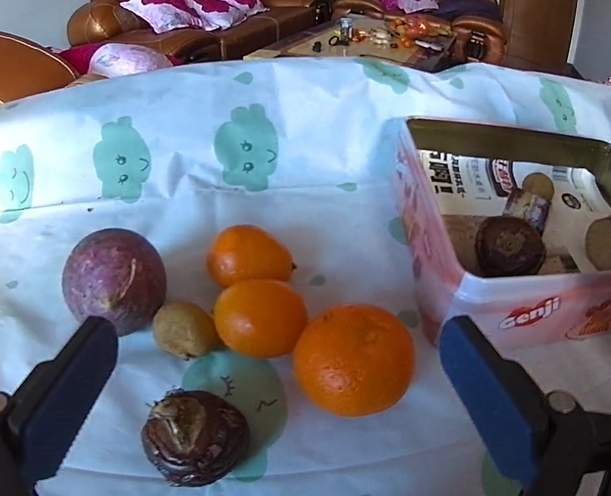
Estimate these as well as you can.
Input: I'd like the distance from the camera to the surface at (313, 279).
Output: The depth is 203 mm.
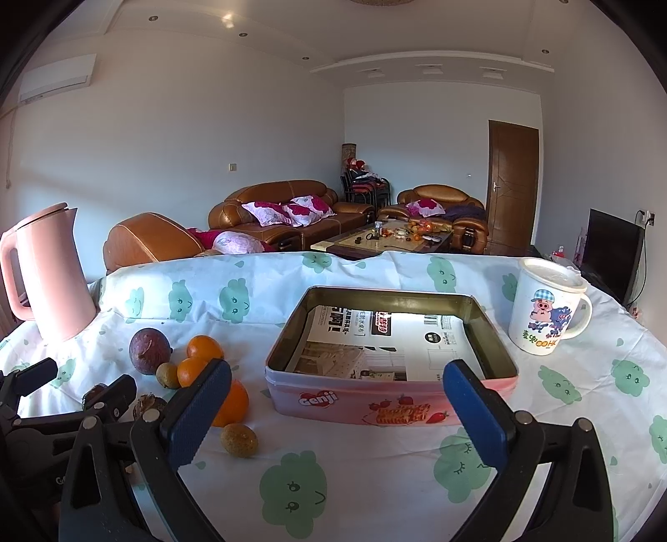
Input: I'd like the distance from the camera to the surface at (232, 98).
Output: The depth is 2183 mm.
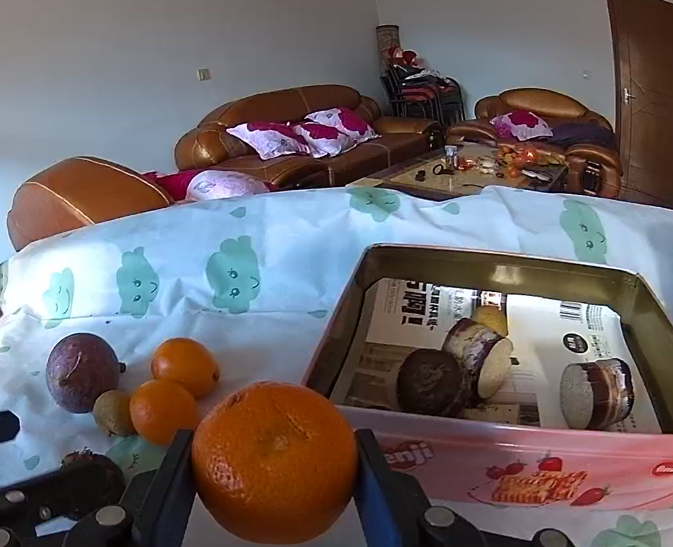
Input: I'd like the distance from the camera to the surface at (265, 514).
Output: The depth is 80 mm.
